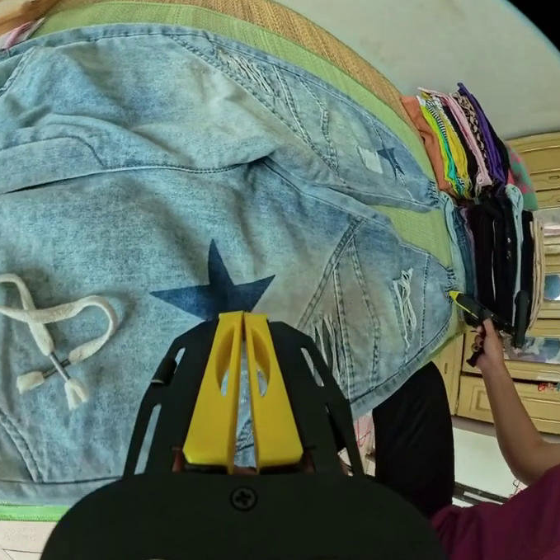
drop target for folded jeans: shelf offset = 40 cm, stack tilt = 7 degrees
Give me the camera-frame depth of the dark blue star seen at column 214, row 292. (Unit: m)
I'd estimate 0.260 m.
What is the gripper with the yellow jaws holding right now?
Nothing that can be seen
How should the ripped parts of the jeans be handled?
Gently, without snagging the loose threads
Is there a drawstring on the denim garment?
Yes, a white drawstring lies on it.
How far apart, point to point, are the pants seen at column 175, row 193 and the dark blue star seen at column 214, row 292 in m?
Somewhere around 0.125 m.
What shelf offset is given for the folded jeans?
The shelf offset is 40 cm.
